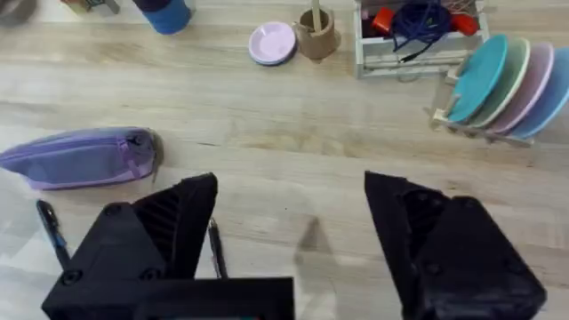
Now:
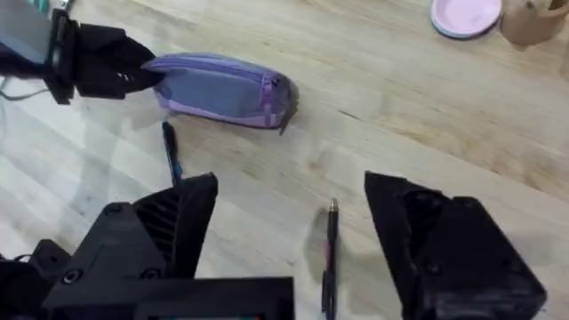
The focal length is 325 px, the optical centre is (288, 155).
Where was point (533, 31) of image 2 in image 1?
[318, 48]
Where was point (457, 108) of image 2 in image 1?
[287, 116]
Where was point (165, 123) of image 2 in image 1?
[39, 202]
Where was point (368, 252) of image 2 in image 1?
[249, 251]
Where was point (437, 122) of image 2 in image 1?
[276, 130]
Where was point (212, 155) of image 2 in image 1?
[93, 216]
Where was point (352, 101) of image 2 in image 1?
[207, 133]
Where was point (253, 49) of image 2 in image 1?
[114, 113]
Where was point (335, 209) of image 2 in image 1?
[214, 225]
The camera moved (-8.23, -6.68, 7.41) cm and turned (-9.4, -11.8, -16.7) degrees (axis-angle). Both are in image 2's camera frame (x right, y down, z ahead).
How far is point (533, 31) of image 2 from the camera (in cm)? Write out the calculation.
Match in image 1: (318, 48)
Lens distortion: small
Without the rotation = (318, 48) rotated by (9.4, 11.8, 16.7) degrees = (434, 3)
Shift in x = 434 - 533 = -99 px
Pixels from centre = 434 - 288 = 146 px
Depth = (focal length * move right - pixels from centre * move ahead) / shift = (325 * (-8.23) - 146 * 7.41) / (-99) = (-2674.75 - 1081.86) / (-99) = -3756.61 / (-99) = 37.9 cm
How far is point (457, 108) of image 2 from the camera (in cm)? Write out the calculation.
Match in image 1: (287, 116)
Lens distortion: small
Without the rotation = (287, 116) rotated by (9.4, 11.8, 16.7) degrees = (375, 71)
Shift in x = 375 - 457 = -82 px
Pixels from centre = 375 - 288 = 87 px
Depth = (focal length * move right - pixels from centre * move ahead) / shift = (325 * (-8.23) - 87 * 7.41) / (-82) = (-2674.75 - 644.67) / (-82) = -3319.42 / (-82) = 40.5 cm
